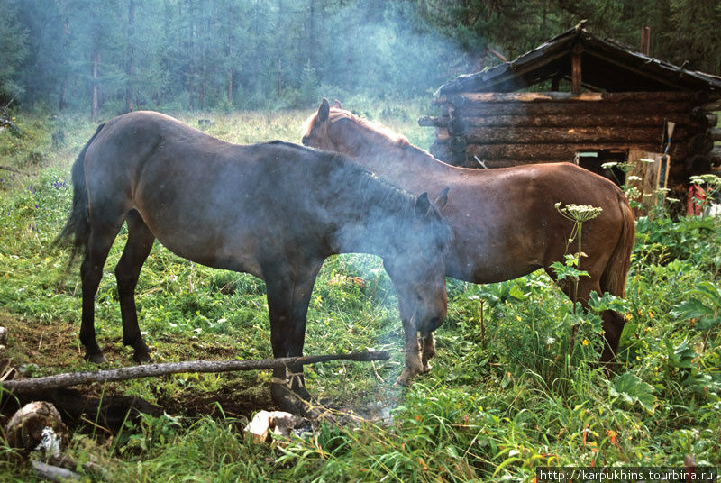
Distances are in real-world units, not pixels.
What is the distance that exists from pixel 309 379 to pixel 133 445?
1572 millimetres

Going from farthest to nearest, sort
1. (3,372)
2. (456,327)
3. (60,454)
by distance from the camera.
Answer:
(456,327) > (3,372) > (60,454)

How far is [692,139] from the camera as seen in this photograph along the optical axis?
920 cm

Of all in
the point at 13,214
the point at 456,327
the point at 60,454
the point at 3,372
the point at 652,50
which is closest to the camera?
the point at 60,454

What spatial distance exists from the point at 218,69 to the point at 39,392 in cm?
2749

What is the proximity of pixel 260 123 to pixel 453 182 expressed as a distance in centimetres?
1730

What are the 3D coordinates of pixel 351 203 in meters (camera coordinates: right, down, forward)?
(-0.06, -0.28, 3.54)

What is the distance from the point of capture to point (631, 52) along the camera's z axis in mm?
8516

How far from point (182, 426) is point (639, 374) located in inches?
127

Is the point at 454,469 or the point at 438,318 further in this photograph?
the point at 438,318

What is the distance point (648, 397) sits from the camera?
2.95 meters

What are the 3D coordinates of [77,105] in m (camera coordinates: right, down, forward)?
(-14.56, -6.97, 24.58)

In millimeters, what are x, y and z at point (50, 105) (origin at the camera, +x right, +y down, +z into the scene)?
(-15109, -6620, 23359)

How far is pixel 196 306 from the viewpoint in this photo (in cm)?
545

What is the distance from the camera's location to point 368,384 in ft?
13.5

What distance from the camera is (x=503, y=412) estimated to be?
10.2 ft

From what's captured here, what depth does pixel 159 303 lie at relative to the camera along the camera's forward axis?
213 inches

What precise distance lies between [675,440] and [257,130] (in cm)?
1796

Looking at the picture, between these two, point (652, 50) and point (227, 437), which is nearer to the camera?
point (227, 437)

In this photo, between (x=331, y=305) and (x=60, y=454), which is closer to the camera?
(x=60, y=454)

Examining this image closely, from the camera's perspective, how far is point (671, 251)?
6164 millimetres

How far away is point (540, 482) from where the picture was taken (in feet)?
7.57

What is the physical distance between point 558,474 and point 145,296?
15.3ft
